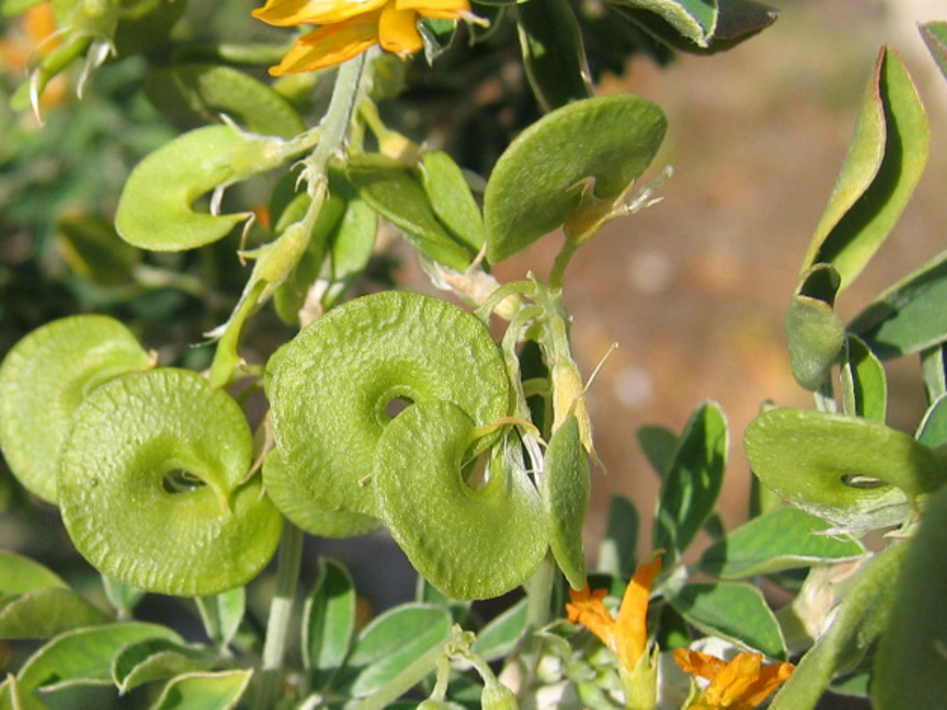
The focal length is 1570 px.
### Would you mind estimating how wide the spiral green seed pod at (369, 382) is (centimeters)?
1.4 centimeters.

### Tell me the distance between the green leaf at (873, 174) and the spiral green seed pod at (369, 382).
[A] 3.4 centimeters [B] 5.5 centimeters [C] 9.0 centimeters [D] 14.6 centimeters
[A] 3.4 centimeters

